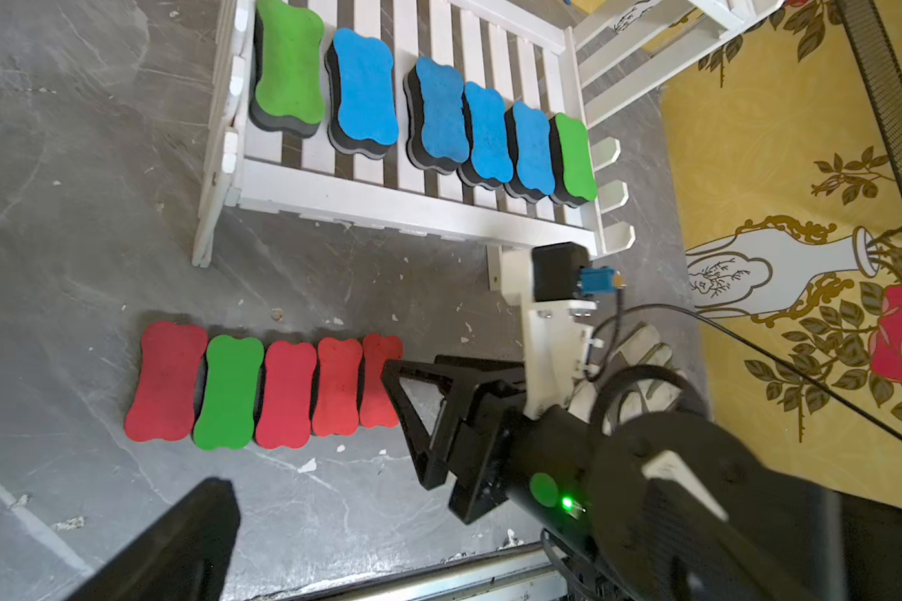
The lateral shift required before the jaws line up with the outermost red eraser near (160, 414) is 17.6 centimeters left.
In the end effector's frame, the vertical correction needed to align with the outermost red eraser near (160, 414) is 12.3 centimeters down.
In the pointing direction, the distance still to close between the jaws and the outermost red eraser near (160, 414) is 14.5 centimeters.
